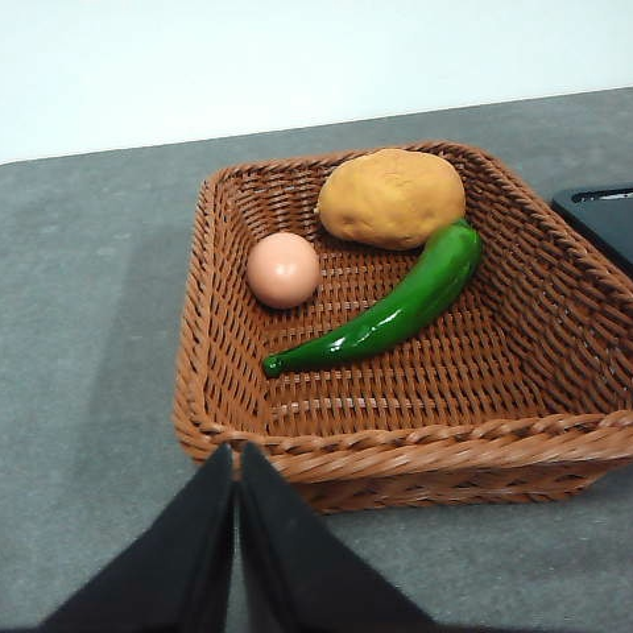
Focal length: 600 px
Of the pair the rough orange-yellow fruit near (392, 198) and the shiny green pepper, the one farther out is the rough orange-yellow fruit.
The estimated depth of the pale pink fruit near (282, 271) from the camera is 0.337 m.
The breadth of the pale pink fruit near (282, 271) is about 0.042 m.
